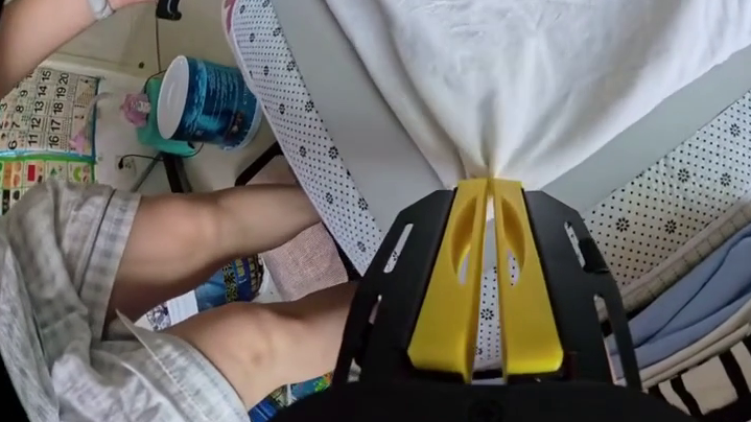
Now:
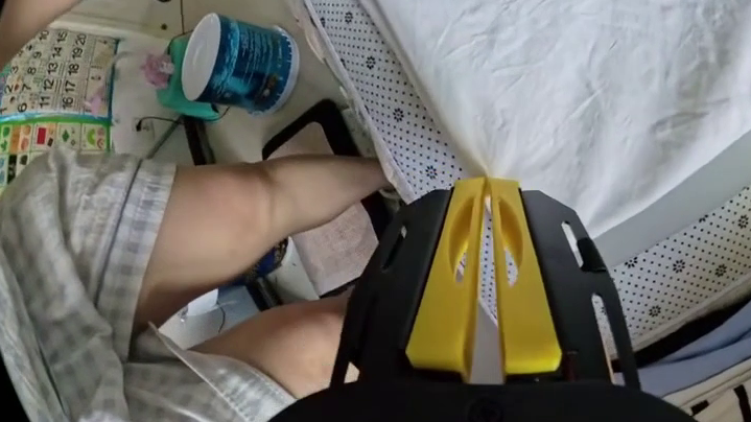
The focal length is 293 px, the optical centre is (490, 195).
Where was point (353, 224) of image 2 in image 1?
[320, 250]
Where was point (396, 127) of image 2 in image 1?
[303, 163]
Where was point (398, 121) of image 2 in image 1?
[303, 158]
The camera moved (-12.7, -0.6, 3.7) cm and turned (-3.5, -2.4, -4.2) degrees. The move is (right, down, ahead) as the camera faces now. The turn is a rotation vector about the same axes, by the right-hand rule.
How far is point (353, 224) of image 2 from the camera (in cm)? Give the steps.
Match in image 1: (320, 250)
Lens distortion: too large to triangulate
Estimated depth ≈ 108.6 cm
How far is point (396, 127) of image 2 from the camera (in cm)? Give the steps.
Match in image 1: (303, 163)
Lens distortion: too large to triangulate
Estimated depth ≈ 31.8 cm
